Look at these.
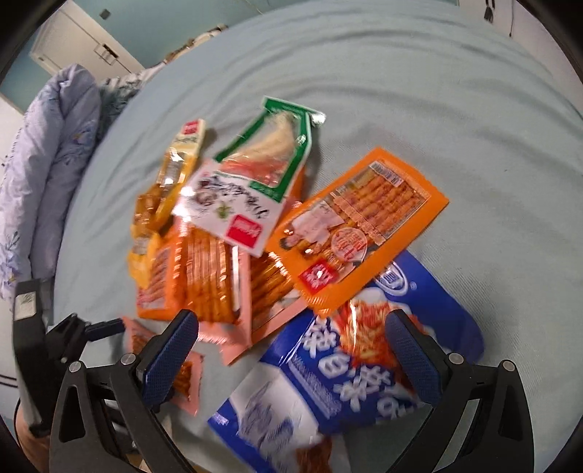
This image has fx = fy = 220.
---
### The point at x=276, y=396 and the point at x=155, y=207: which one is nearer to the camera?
point at x=276, y=396

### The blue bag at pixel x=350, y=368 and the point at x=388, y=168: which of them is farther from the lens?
point at x=388, y=168

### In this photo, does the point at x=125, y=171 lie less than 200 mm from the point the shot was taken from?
Nope

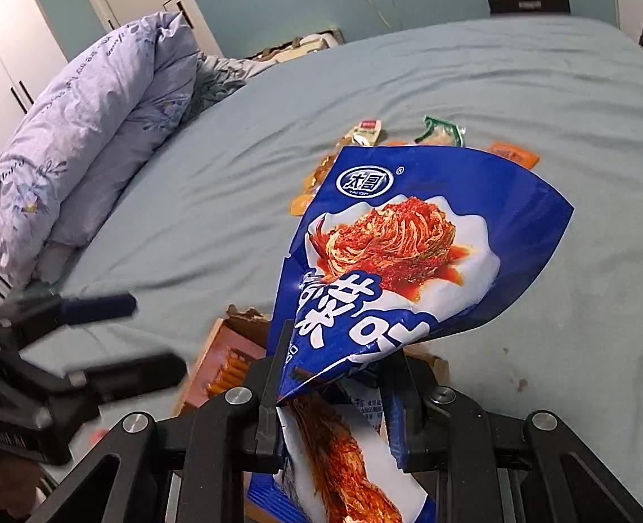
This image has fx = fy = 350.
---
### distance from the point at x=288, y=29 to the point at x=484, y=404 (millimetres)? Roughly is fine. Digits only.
2098

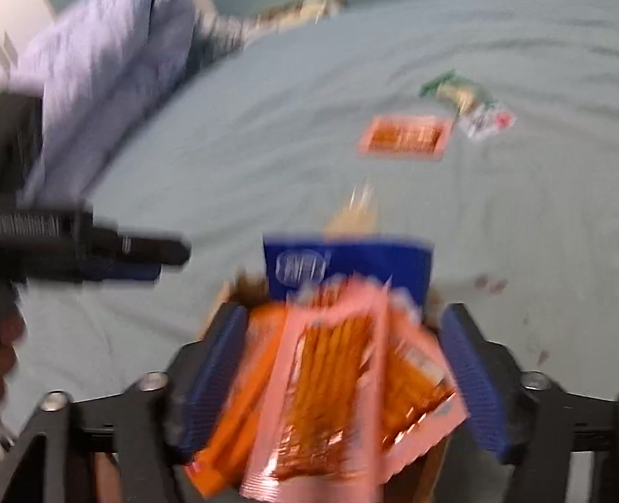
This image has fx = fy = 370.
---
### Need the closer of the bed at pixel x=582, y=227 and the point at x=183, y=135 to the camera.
bed at pixel x=582, y=227

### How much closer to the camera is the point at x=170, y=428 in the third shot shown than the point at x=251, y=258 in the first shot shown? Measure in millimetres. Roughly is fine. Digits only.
68

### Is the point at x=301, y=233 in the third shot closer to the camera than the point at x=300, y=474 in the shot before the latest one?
Nope

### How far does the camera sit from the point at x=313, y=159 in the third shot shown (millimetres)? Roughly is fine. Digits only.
455

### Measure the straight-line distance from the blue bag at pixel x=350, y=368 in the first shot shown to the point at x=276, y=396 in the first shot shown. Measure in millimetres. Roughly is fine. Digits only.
44

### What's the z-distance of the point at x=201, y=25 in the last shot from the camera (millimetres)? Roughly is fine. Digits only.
992

